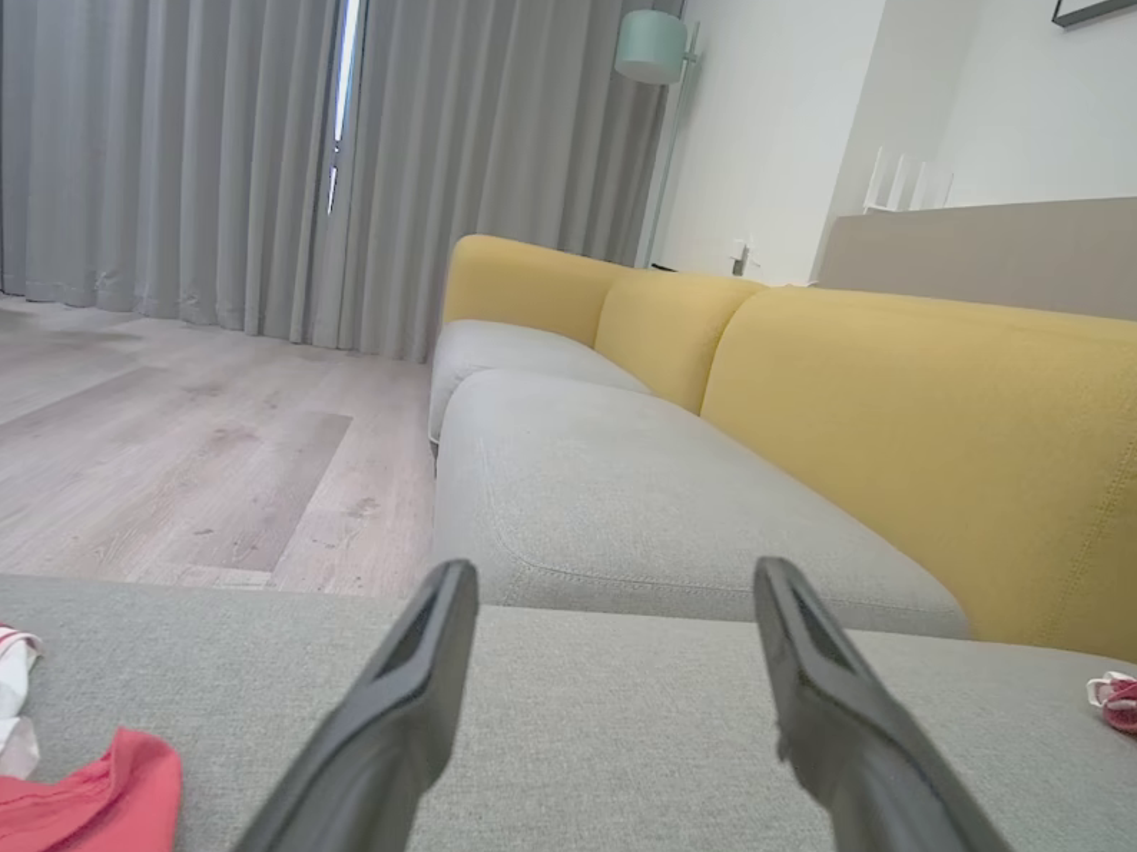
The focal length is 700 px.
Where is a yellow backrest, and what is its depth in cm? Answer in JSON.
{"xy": [1064, 453], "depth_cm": 75.9}
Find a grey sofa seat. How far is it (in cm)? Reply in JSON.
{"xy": [613, 510], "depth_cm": 74.2}
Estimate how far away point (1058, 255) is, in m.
1.164
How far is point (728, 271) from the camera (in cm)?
244.3
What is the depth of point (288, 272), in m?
3.247
